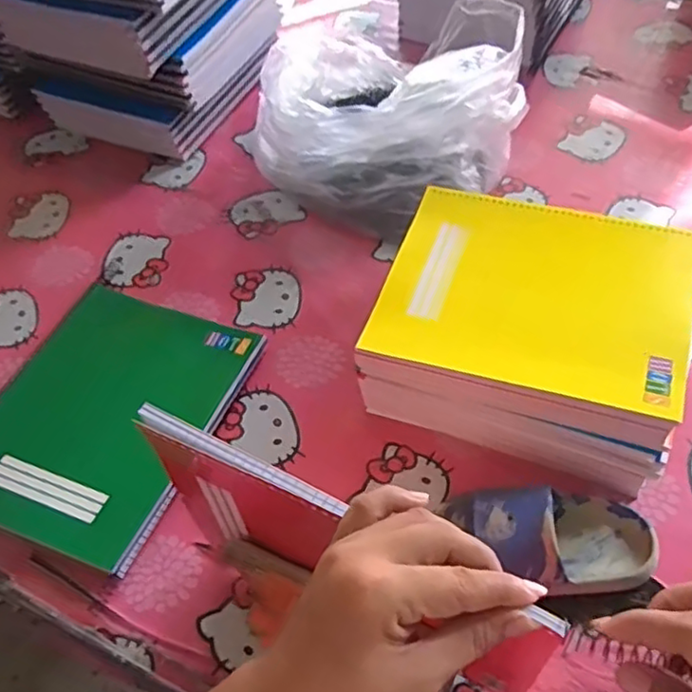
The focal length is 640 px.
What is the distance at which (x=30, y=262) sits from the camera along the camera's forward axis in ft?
2.499

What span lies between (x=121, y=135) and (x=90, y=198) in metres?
0.116

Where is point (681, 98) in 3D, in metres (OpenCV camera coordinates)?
(0.424, -0.310, 0.819)

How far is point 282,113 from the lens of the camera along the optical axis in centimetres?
68.3

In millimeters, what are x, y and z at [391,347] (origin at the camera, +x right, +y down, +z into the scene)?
(38, 3, 526)

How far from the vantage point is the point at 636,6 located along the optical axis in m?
0.970

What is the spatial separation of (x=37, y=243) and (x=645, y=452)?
0.683 m

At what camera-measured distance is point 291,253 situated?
72.8 centimetres

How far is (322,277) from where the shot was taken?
2.299 feet

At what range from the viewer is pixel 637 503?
506mm

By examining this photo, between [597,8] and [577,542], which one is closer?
[577,542]

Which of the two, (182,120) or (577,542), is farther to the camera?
(182,120)

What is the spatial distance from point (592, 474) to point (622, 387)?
0.076 meters

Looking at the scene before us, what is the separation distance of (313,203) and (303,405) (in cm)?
27.3

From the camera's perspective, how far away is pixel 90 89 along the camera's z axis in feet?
2.899

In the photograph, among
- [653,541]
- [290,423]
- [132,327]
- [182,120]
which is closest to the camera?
[653,541]

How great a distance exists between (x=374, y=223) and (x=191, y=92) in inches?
10.64

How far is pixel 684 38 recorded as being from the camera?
0.894 meters

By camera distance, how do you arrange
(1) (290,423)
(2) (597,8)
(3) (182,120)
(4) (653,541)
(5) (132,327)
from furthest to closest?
(2) (597,8)
(3) (182,120)
(5) (132,327)
(1) (290,423)
(4) (653,541)

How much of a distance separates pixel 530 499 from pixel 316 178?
438mm

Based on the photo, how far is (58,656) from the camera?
1.331 m

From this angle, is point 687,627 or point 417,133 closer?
point 687,627

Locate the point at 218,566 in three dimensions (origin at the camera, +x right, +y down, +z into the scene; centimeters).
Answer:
(-10.2, 17.8, 51.4)
